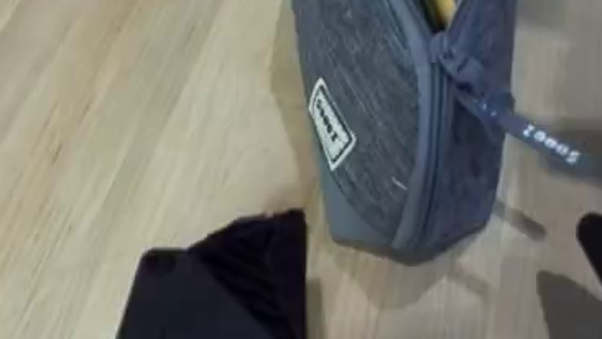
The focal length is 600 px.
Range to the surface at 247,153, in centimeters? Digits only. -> 31.6
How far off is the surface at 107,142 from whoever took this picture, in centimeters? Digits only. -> 33.2
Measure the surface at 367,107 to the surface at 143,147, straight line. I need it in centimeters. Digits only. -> 14.2
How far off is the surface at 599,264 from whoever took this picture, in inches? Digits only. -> 7.2
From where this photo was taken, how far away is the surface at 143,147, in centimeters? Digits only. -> 32.7
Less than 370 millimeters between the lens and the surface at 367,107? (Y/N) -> Y
